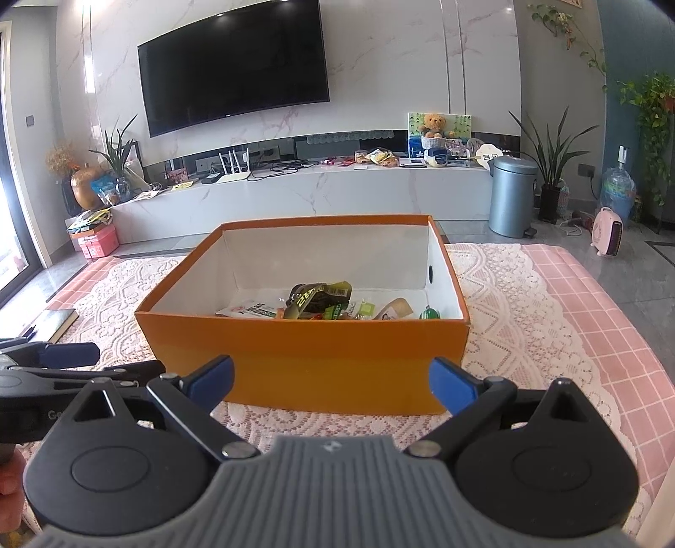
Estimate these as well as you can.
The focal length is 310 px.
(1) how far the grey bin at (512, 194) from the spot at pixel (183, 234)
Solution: Straight line: 196 cm.
